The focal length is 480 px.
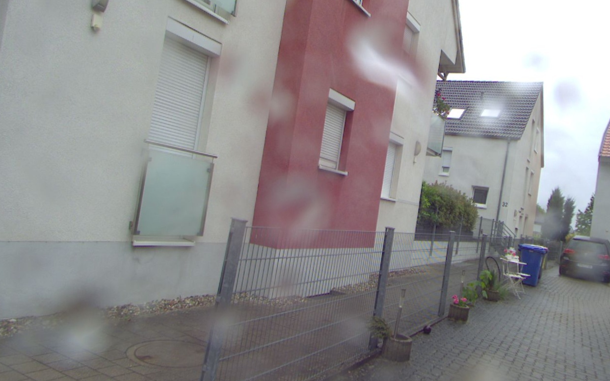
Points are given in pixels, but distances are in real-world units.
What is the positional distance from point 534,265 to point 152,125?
1068 centimetres

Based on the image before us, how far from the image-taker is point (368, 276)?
9783 mm

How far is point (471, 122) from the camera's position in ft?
85.0

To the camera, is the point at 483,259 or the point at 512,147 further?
the point at 512,147

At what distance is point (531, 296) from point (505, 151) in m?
14.9

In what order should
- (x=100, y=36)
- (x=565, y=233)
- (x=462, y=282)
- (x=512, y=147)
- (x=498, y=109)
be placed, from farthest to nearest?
1. (x=565, y=233)
2. (x=498, y=109)
3. (x=512, y=147)
4. (x=462, y=282)
5. (x=100, y=36)

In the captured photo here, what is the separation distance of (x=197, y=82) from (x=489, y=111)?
23.8 m

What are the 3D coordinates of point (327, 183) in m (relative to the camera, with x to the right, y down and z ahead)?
(0.39, -0.11, 8.11)

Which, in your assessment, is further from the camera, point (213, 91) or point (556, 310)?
point (556, 310)

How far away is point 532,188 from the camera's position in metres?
29.5

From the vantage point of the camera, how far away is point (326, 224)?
825cm

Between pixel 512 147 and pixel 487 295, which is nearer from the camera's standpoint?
pixel 487 295

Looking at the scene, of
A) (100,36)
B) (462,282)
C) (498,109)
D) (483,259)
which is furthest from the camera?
(498,109)

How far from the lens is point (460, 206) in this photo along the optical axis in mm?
16893

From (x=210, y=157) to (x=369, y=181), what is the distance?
3810mm

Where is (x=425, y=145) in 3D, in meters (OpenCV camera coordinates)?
(3.31, -1.19, 13.04)

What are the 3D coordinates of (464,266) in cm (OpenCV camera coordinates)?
(273, 127, 805)

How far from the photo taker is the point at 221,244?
23.0 feet

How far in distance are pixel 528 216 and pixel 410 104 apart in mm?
21153

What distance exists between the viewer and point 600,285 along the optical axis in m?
15.3

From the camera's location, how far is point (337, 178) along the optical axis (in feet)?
27.6

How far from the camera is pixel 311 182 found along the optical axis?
7733mm

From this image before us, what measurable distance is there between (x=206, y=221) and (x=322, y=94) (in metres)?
2.67
